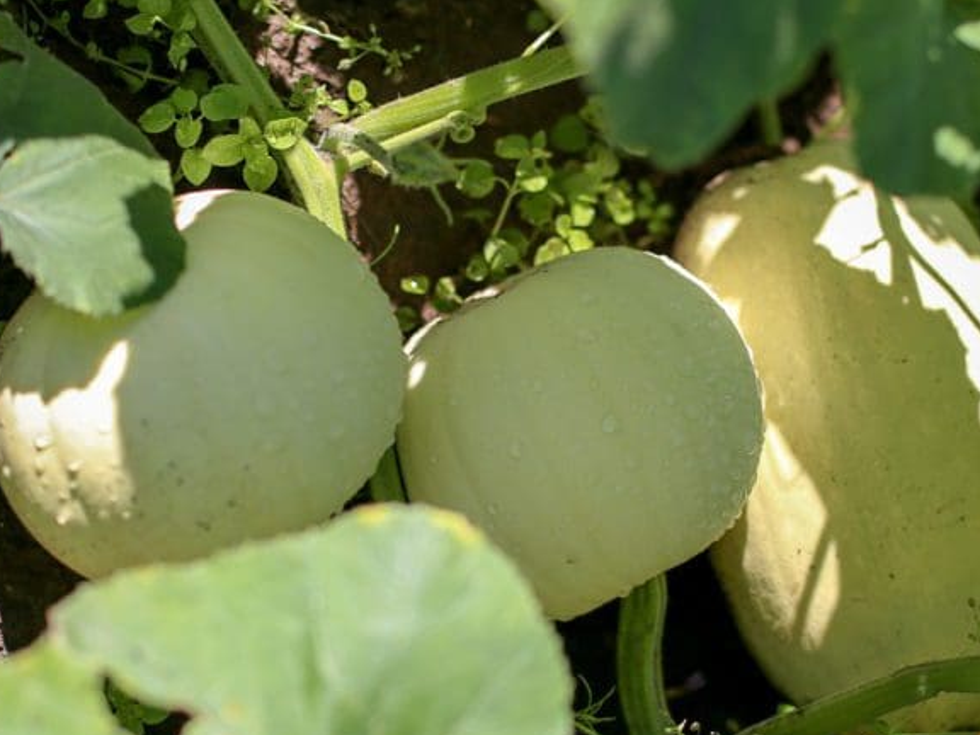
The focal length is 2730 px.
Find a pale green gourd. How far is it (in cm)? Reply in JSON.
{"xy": [883, 436], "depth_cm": 109.5}
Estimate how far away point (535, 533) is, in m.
1.013
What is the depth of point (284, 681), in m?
0.799
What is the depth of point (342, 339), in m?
0.963
